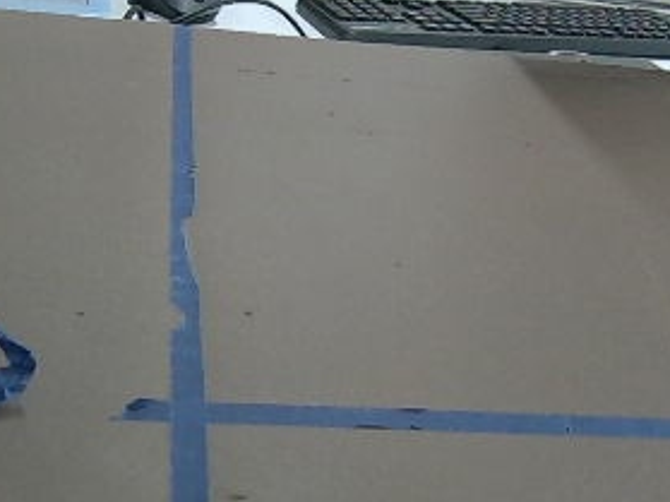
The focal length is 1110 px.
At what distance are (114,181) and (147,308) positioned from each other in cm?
10.4

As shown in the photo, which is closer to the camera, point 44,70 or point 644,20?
point 44,70

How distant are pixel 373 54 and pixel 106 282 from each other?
1.114ft

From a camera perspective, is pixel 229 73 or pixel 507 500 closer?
pixel 507 500

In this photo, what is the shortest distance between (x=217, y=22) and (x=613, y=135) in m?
0.565

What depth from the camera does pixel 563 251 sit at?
0.452 metres

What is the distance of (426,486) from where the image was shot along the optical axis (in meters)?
0.301

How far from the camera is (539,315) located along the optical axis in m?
0.400

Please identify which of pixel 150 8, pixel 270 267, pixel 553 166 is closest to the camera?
pixel 270 267

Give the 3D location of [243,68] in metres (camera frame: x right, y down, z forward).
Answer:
(-0.051, -0.101, 0.615)

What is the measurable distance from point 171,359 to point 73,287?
53mm

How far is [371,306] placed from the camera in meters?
0.388

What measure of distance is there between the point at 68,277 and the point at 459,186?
0.196m

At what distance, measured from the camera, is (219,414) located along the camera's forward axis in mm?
318

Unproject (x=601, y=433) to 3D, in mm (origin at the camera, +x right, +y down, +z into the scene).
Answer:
(80, 55, 336)

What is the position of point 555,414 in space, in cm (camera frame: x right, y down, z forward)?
(6.8, 5.0, 34.3)

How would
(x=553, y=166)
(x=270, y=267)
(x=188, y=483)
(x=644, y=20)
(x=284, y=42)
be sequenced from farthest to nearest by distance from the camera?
1. (x=644, y=20)
2. (x=284, y=42)
3. (x=553, y=166)
4. (x=270, y=267)
5. (x=188, y=483)

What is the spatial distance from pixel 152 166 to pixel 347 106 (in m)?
0.142

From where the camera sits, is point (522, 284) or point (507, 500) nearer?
point (507, 500)

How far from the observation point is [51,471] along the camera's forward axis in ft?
0.933

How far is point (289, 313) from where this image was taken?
376 millimetres

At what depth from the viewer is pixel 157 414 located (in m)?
0.314

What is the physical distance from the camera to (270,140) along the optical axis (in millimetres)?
518
